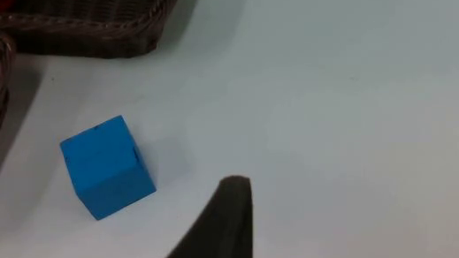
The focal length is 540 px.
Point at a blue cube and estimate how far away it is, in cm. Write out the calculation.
Pixel: (108, 171)
Endpoints: (88, 130), (123, 206)
Size in the image = √((123 − 88)² + (206 − 130)²) = 84 px
Physical size ≈ 6.4 cm
Distance = focal length × physical size ÷ size in the image = 540 × 6.4 ÷ 84 = 41.1 cm
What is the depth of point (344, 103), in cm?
46.9
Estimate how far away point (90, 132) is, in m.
0.411
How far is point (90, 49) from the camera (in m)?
0.508
